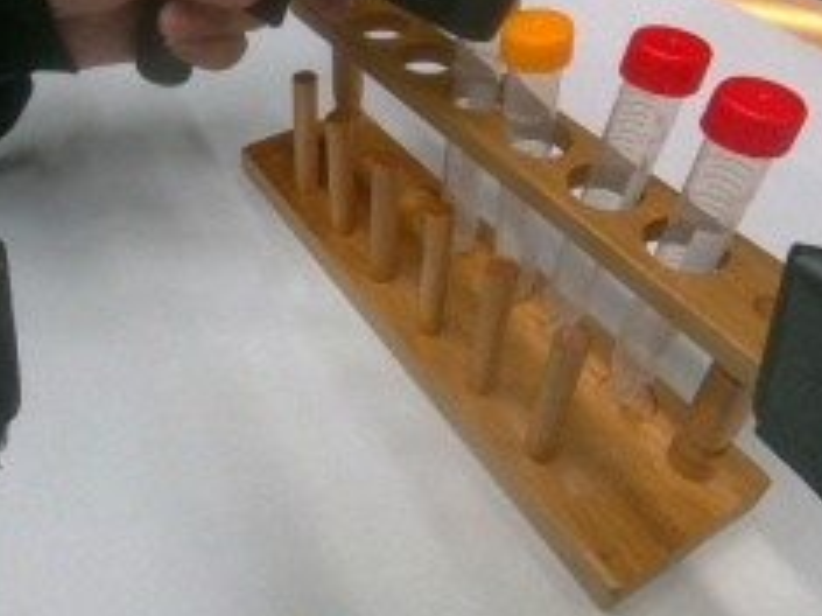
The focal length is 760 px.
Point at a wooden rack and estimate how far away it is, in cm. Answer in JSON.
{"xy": [631, 481], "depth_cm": 23.4}
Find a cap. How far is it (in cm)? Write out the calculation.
Position in the image: (753, 117)
Endpoints: (713, 96), (794, 136)
Apparent size = √((794 - 713)² + (136 - 96)²) = 90 px
True size ≈ 2.0 cm
Distance from the camera = focal length × true size / apparent size = 760 × 2.0 / 90 = 16.9 cm
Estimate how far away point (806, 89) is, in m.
0.417
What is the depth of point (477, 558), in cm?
23.2
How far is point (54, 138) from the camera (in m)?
0.405
